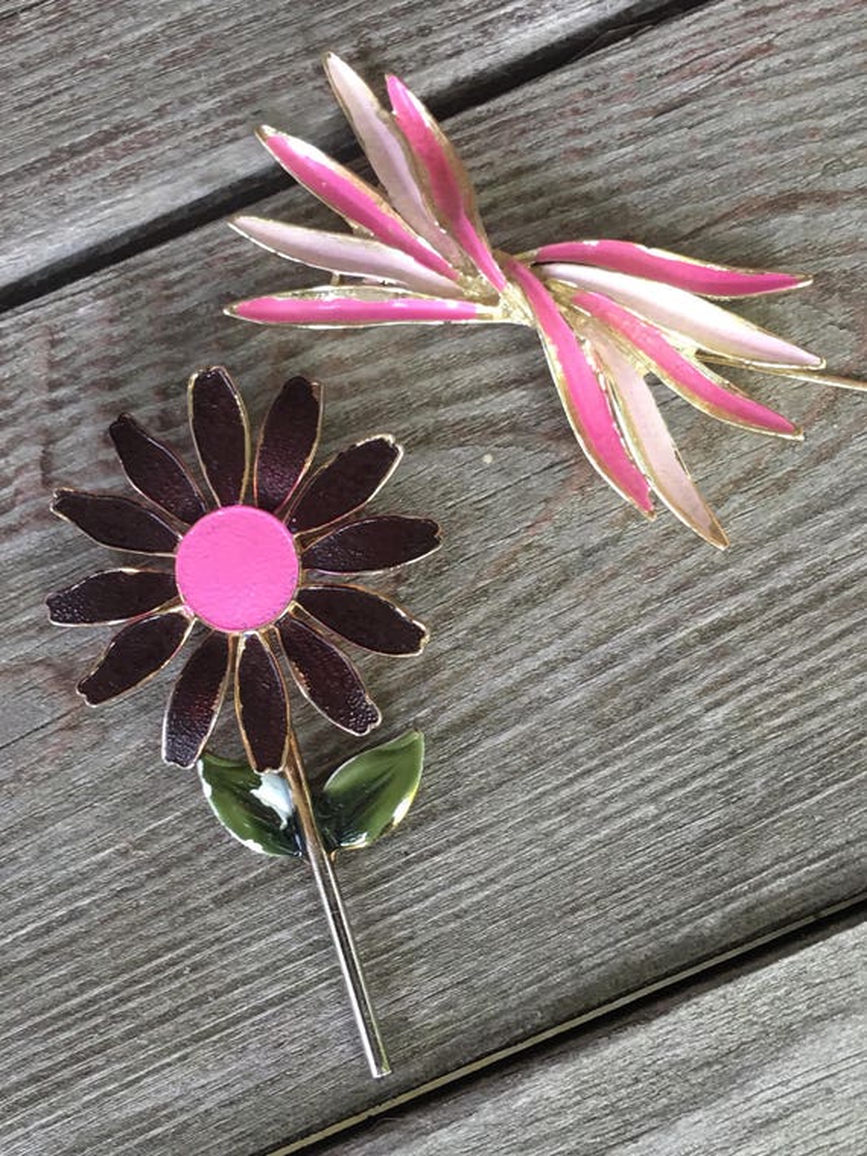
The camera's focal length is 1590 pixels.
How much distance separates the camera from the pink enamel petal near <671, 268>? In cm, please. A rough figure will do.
23
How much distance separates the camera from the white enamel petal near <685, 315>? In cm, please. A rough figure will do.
23
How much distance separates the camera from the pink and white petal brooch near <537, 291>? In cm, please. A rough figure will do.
22
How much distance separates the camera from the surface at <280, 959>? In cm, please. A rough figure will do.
24
